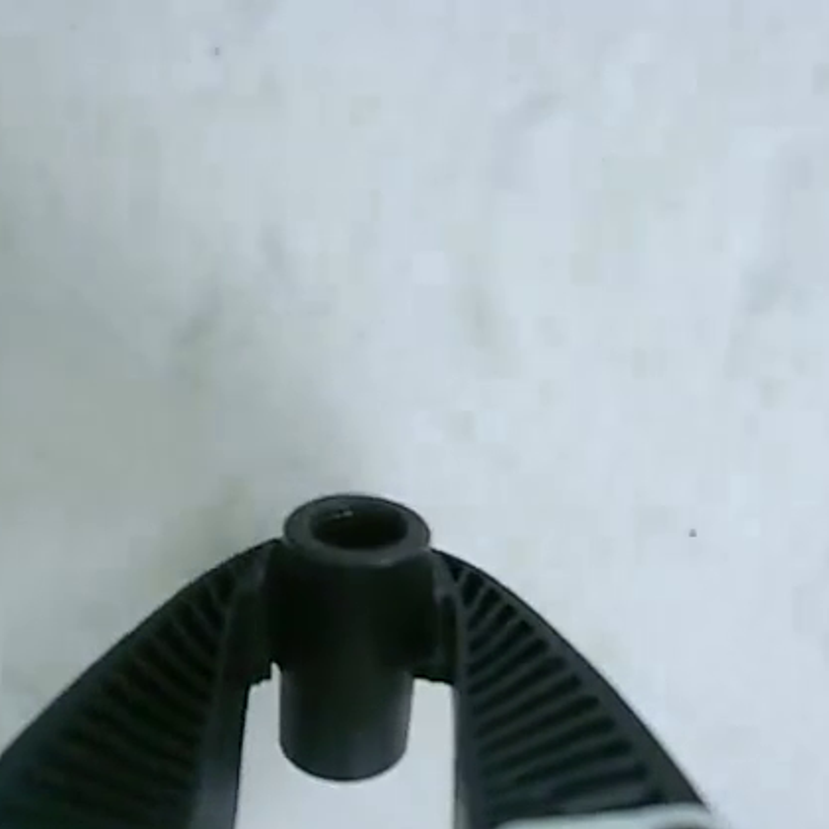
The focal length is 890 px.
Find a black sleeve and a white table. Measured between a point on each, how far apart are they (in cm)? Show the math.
Black sleeve: pixel (346, 681), depth ≈ 12.0 cm
White table: pixel (697, 297), depth ≈ 15.7 cm
Offset across the image ≈ 8.4 cm
Depth offset = 15.7 - 12.0 = 3.7 cm
Total distance = sqrt(offset across the image^2 + depth offset^2) = sqrt(8.4^2 + 3.7^2) = 9.2 cm
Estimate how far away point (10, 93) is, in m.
0.135
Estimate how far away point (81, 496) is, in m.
0.145
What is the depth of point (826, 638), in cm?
17.2
